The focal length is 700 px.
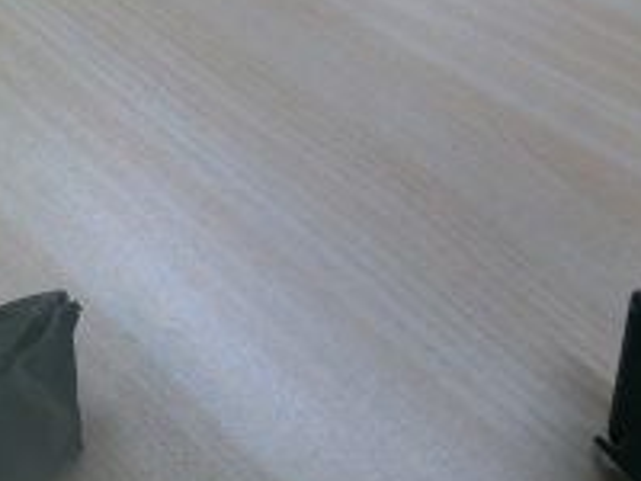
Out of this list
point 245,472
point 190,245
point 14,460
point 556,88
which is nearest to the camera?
point 14,460

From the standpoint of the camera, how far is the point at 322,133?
133 mm

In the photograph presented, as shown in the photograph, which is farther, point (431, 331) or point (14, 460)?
point (431, 331)

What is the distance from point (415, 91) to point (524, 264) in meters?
0.042

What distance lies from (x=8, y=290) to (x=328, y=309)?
5.3cm

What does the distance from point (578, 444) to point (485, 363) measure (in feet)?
0.057

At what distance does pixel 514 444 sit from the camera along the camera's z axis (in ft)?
0.334

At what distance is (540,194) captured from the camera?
12.7cm

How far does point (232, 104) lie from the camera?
0.445 ft

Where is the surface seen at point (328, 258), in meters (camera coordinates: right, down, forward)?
(0.001, 0.003, 0.118)

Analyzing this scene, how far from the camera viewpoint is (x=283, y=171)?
0.127 metres

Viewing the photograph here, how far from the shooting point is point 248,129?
0.132 metres

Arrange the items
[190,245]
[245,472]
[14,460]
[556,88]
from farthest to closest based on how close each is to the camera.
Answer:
[556,88] → [190,245] → [245,472] → [14,460]

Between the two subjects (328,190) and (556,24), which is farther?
(556,24)

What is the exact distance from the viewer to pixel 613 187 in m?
0.128

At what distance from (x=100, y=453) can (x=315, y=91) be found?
7.8 cm

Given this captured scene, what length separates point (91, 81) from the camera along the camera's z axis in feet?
0.451

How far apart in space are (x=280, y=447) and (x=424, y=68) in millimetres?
82

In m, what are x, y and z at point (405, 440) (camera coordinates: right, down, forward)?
(0.012, 0.029, 0.101)

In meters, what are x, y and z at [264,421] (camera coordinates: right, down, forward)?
(-0.008, 0.027, 0.102)

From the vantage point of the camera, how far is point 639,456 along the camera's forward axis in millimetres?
90

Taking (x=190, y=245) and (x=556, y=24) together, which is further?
(x=556, y=24)

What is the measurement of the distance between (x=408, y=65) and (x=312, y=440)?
0.259 feet
